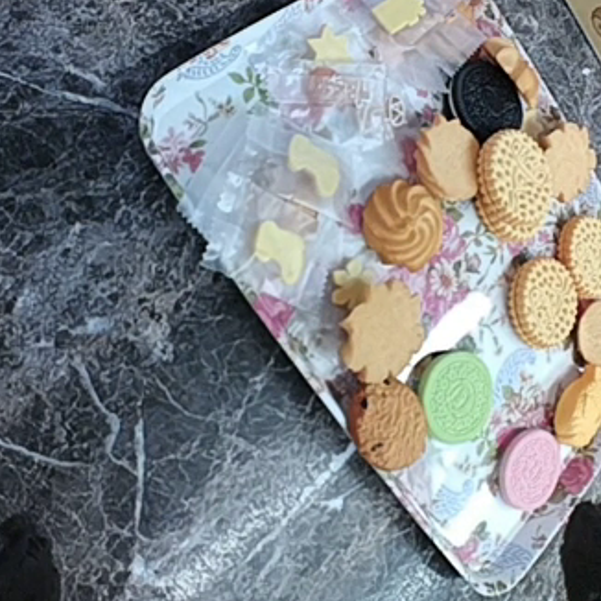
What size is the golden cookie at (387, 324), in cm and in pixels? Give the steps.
Real size ≈ 4.2 cm
Endpoints: (354, 372), (410, 294)
Apparent size = √((410 - 354)² + (372 - 294)²) = 96 px
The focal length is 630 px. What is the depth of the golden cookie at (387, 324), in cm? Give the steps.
Distance from the camera = focal length · real size / apparent size = 630 · 4.2 / 96 = 27.6 cm
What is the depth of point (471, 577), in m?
0.268
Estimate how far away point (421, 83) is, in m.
0.304
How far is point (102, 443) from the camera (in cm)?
22.1
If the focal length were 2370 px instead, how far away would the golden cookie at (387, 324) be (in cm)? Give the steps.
Distance from the camera = focal length · real size / apparent size = 2370 · 4.2 / 96 = 103.7 cm
